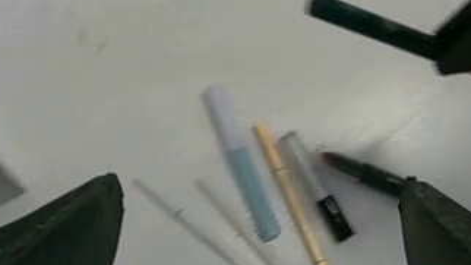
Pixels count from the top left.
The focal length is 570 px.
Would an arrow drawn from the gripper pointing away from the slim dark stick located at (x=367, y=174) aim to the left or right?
left
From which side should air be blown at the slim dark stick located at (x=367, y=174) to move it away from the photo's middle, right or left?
left
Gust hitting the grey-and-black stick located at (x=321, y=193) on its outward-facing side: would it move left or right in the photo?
left
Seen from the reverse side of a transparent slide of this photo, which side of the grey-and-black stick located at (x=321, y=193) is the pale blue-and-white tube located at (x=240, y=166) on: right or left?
right
